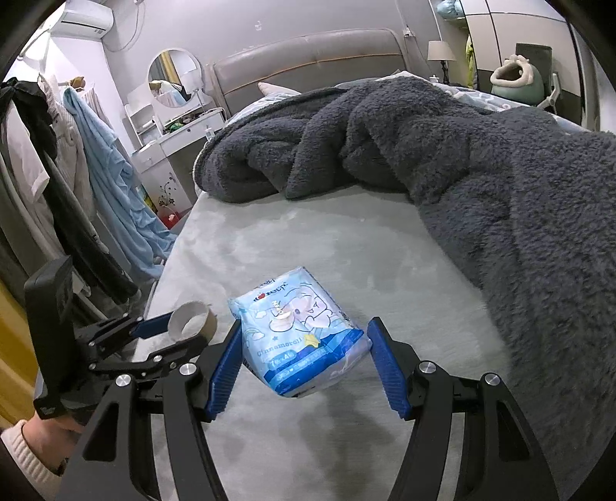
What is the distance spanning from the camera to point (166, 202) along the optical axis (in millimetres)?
1531

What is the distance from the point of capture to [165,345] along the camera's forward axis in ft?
0.744

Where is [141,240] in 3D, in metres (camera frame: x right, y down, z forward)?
(-0.865, -0.101, 1.006)

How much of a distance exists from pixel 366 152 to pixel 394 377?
0.277 metres

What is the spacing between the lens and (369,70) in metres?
1.315

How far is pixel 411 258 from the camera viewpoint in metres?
0.227

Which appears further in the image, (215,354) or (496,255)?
(496,255)

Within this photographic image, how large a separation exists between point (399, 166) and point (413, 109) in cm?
7.1

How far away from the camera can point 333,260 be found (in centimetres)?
25.8

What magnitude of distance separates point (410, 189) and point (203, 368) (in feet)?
0.920

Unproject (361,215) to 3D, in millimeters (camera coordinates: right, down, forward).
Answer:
(72, -59, 307)

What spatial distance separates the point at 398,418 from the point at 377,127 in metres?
0.272

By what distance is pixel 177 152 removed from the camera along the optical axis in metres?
1.465

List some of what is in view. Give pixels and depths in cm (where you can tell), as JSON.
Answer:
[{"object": "white dresser", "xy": [181, 139], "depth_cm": 129.5}, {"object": "light blue tissue packet", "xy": [300, 332], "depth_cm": 10.9}, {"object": "rack", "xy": [77, 174]}, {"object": "beige headboard", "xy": [308, 66], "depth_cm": 126.0}]

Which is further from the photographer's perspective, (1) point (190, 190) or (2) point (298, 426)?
(1) point (190, 190)

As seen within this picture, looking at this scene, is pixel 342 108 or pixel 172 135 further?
pixel 172 135

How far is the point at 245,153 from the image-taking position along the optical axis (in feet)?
1.204

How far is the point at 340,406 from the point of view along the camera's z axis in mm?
142
